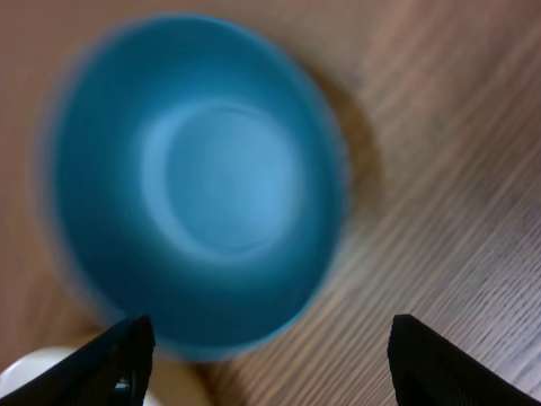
is the camera less than 12 cm away from the spot at (189,58) -> no
Depth of the spot at (410,20) from the viewer? Give it in cm. -> I'd estimate 19.8 cm.
Please tell me the depth of the spot at (200,387) as seen from the camera. Give it in cm. -> 27.4 cm or so.
What's the z-distance of the spot at (115,26) from the camera? Give it in cm. -> Close to 25.0 cm.
Could you figure out which of the spot at (442,381) and the spot at (257,98) is farther away? -> The spot at (257,98), it's more distant.
Tell me the distance from the viewpoint to the spot at (114,159). Give it in cm. -> It's about 23.4 cm away.
need distance the spot at (200,387) to the spot at (189,58)
Give it in cm. -> Somewhere around 23.2 cm.
How far apart, point to point, are the spot at (115,26) and the spot at (442,381)? Give it in cm. -> Roughly 27.8 cm.
